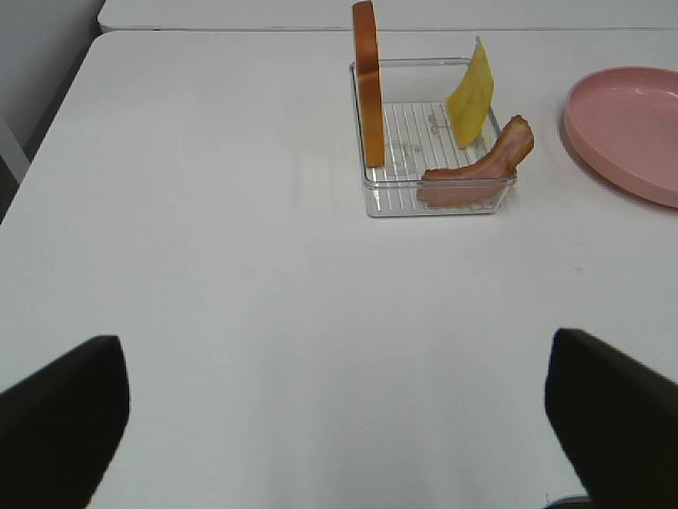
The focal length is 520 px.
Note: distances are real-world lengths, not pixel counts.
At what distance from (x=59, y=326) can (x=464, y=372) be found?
30.9cm

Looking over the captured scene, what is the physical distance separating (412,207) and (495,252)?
0.083 m

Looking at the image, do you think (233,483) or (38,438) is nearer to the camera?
(38,438)

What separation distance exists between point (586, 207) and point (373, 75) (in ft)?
0.775

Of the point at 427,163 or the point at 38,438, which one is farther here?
the point at 427,163

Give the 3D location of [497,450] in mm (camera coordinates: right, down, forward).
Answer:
(106, 145, 350)

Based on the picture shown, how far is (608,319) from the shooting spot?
1.368 feet

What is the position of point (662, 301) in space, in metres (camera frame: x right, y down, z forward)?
(0.265, 0.057, 0.429)

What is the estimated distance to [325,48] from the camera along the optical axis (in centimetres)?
66.7

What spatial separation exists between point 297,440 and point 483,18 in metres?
0.612

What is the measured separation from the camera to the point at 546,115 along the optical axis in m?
0.586

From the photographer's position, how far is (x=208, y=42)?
670 mm

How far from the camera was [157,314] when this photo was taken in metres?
0.413

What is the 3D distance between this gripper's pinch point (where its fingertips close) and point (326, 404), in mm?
263

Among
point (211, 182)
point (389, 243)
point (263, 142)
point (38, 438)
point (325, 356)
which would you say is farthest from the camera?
point (263, 142)

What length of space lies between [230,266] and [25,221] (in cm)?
19.4

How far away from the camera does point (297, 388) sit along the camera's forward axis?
0.375 meters

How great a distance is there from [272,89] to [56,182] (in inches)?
9.83

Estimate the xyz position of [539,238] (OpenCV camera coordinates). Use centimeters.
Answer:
(18.2, 0.6, 47.1)

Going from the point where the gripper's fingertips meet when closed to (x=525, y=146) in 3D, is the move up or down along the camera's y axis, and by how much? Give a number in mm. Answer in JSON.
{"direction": "up", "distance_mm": 102}

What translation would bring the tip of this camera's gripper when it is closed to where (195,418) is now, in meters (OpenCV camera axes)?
(-0.097, 0.096, 0.240)

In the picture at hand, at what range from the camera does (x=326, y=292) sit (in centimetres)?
42.9

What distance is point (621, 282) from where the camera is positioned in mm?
440

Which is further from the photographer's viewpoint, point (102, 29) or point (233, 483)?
point (102, 29)

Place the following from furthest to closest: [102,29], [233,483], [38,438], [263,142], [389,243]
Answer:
1. [102,29]
2. [263,142]
3. [389,243]
4. [233,483]
5. [38,438]

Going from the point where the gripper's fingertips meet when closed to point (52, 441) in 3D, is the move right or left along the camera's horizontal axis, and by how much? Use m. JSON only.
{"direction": "left", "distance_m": 0.049}

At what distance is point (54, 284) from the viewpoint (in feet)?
1.410
